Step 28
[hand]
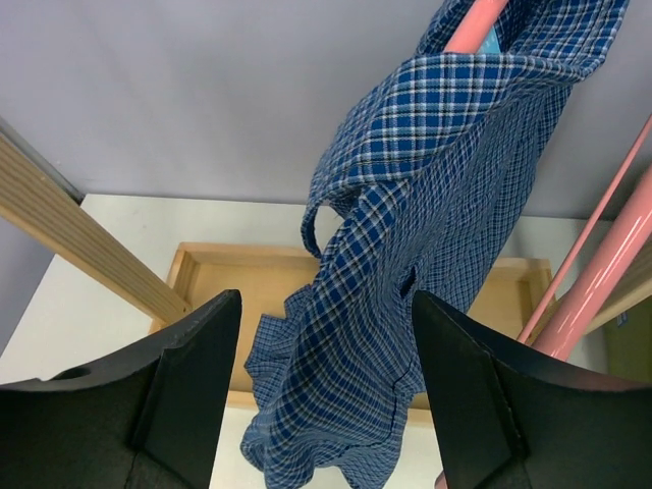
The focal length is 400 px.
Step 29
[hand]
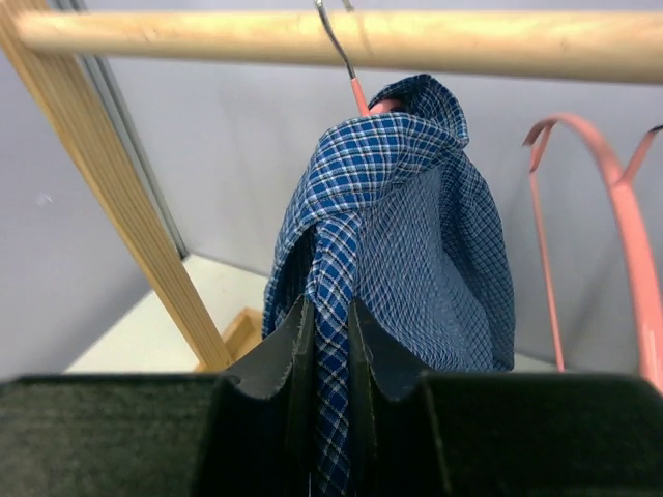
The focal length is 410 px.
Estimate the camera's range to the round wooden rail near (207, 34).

25.2cm.

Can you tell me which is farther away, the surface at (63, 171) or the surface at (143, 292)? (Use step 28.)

The surface at (63, 171).

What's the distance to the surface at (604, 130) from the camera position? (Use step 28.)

50.6cm.

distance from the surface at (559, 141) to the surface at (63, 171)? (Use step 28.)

83.2cm.

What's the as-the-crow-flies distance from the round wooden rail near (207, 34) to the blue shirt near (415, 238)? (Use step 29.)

18.5cm.

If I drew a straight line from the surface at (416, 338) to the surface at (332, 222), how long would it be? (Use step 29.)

7.1cm.

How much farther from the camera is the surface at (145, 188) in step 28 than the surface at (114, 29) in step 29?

47.2cm.

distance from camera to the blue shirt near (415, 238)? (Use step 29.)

19.4cm.

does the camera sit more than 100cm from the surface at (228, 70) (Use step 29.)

No.

